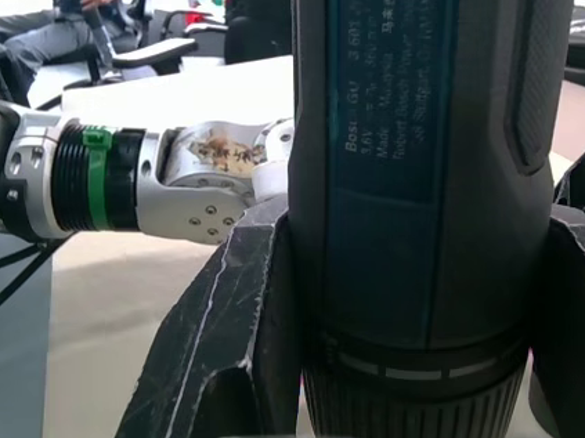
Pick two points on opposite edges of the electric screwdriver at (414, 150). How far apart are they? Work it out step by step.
True size ≈ 3.2 cm
Endpoints: (294, 150), (548, 152)
Size in pixels = √((548 − 294)² + (152 − 150)²) = 254 px
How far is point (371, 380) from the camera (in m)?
0.076
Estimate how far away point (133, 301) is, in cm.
30.3
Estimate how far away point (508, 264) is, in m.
0.071
